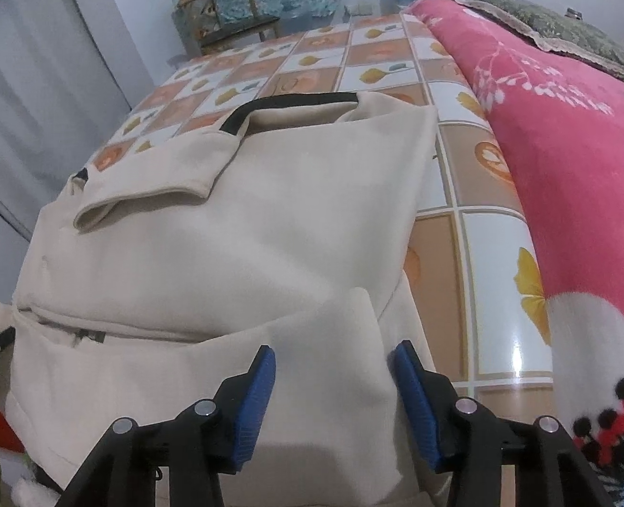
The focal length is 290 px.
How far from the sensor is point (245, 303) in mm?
139

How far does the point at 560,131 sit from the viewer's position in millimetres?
153

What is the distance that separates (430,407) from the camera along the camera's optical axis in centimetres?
7.1

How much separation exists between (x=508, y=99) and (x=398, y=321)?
0.784 ft

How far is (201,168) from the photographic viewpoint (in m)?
0.203

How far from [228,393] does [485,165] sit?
19.4 cm

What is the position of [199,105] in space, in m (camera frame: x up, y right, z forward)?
(0.218, -0.165, 0.369)

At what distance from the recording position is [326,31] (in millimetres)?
469

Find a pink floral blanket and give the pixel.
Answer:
(599, 212)

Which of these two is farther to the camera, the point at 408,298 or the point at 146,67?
the point at 146,67

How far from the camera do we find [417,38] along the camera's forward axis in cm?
34.9

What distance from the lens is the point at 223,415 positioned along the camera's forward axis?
74 millimetres

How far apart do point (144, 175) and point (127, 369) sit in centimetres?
15.9

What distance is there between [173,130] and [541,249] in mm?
410

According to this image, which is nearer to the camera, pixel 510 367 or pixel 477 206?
pixel 510 367

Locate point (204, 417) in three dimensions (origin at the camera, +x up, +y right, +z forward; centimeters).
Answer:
(-4.5, -3.2, 7.0)

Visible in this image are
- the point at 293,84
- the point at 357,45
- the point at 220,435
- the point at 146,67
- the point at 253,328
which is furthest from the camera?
the point at 146,67

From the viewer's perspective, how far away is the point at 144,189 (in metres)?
0.208
